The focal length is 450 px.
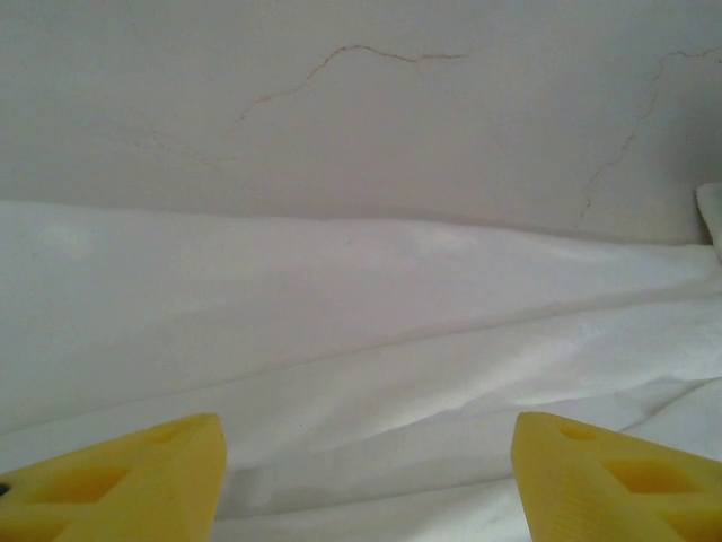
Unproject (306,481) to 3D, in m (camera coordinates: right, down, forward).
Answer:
(-0.021, 0.080, 0.167)

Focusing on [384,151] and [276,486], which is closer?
[276,486]

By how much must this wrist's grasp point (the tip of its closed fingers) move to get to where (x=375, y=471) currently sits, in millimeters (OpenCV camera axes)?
(4, 46, 84)

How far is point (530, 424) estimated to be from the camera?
3.37 inches

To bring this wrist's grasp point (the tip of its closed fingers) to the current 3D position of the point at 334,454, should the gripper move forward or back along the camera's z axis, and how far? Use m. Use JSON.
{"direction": "forward", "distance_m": 0.079}

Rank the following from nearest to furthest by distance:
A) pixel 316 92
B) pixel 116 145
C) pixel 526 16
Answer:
pixel 116 145
pixel 316 92
pixel 526 16

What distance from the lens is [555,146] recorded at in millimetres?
246

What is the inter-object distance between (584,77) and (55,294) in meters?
0.293

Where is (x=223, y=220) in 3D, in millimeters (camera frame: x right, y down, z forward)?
(-54, -20, 174)

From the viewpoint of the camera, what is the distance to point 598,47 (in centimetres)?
27.5

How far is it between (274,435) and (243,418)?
0.014 meters

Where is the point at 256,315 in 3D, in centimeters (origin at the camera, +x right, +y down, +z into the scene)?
(-4.1, 1.8, 17.2)

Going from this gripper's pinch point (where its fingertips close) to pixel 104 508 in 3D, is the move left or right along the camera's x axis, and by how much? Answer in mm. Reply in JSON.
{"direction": "left", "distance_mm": 36}

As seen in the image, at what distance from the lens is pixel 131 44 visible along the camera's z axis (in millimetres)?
174

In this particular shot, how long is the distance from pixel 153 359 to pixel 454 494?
0.131m

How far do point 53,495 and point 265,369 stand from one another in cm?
10.6

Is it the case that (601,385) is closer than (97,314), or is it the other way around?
(97,314)

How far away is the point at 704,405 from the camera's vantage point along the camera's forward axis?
0.816ft

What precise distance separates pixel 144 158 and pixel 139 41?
0.163 ft

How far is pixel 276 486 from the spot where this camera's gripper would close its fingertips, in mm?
89

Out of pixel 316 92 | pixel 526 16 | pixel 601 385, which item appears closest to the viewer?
pixel 316 92

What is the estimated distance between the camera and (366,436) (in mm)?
178

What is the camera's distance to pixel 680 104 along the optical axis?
0.966 feet

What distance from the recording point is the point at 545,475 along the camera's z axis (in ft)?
0.259

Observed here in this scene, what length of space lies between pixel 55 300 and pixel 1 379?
0.028 m

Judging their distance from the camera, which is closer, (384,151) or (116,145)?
(116,145)

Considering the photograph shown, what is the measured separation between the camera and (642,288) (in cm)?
24.9
